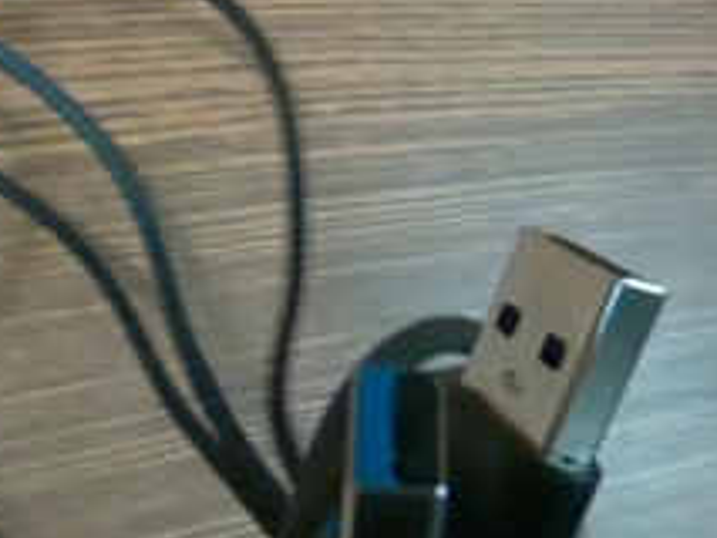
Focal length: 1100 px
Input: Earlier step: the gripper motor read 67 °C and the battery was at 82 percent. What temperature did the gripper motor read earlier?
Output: 67 °C
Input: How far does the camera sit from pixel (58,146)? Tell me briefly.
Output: Looking through the camera, pixel (58,146) is about 0.222 meters away.
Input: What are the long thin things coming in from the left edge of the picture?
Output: Dark cables
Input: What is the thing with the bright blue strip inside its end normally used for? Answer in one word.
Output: Connecting
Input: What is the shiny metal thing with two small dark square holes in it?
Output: It is a USB plug.
